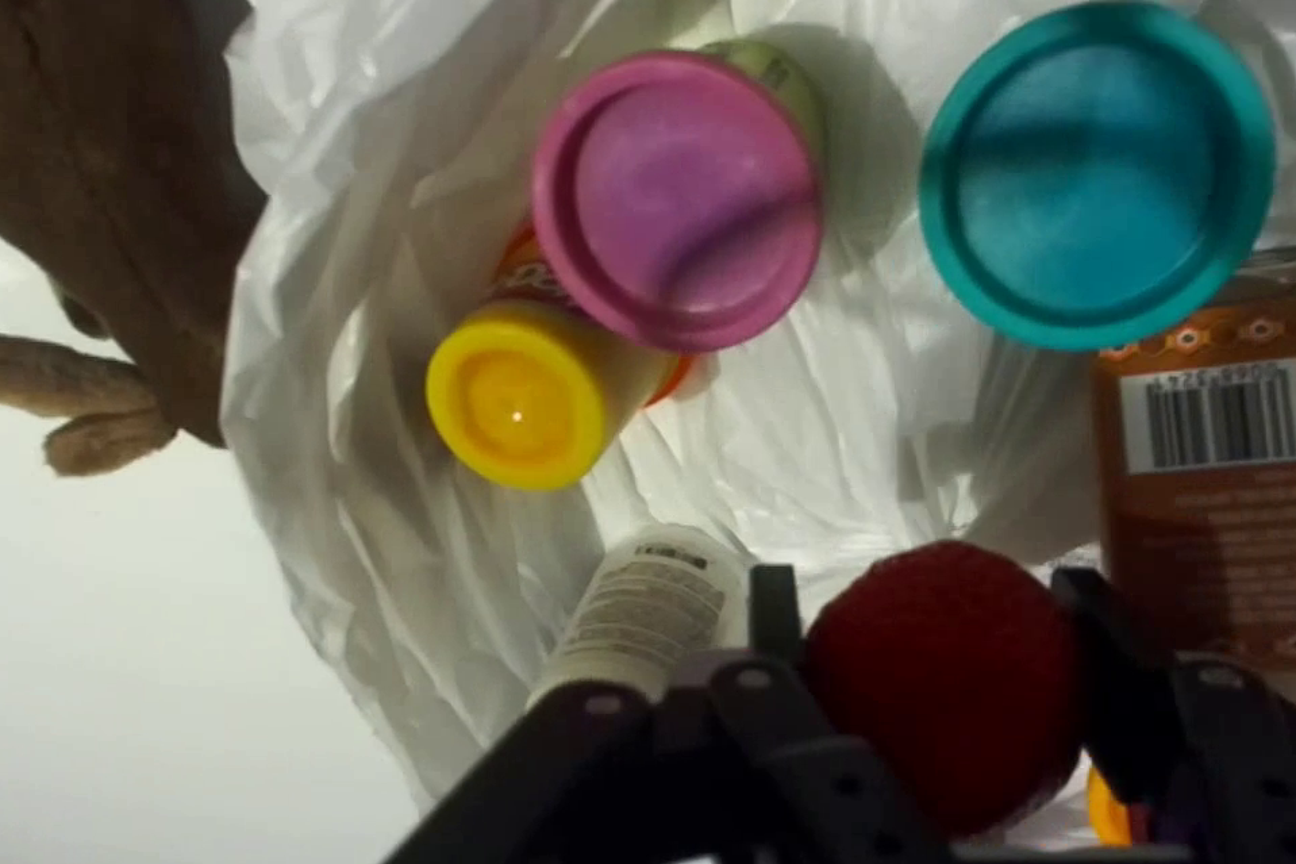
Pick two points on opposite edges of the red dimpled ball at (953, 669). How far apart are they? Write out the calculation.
Actual span ≈ 4.2 cm
Edge pixels: (859, 577), (1065, 780)
Apparent span = sqrt((1065 - 859)^2 + (780 - 577)^2) = 289 px
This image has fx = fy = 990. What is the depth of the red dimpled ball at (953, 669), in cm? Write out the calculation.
Distance from the camera = focal length * actual span / apparent span = 990 * 4.2 / 289 = 14.4 cm
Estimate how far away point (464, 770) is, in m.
0.237
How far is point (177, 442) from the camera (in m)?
0.302
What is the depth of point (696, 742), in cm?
11.8
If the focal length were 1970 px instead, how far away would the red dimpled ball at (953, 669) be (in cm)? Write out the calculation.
Distance from the camera = focal length * actual span / apparent span = 1970 * 4.2 / 289 = 28.6 cm
